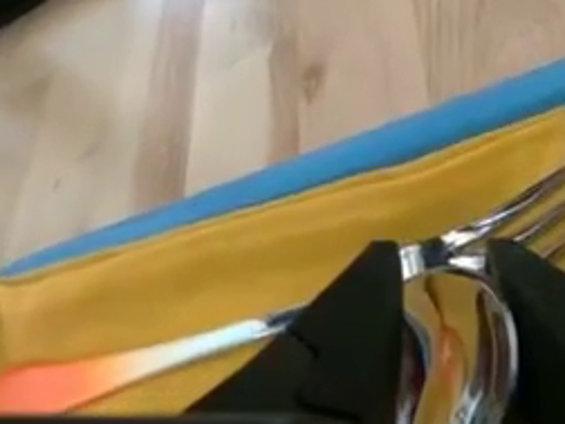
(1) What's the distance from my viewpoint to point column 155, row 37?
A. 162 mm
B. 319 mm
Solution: B. 319 mm
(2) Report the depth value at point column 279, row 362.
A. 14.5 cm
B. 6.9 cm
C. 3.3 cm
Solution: B. 6.9 cm
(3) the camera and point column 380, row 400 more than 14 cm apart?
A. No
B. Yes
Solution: A. No
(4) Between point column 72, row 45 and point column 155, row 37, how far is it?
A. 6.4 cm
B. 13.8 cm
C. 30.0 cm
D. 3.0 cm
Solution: A. 6.4 cm
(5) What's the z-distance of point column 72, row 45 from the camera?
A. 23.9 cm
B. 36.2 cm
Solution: B. 36.2 cm
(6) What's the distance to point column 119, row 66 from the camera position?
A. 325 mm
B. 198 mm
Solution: A. 325 mm
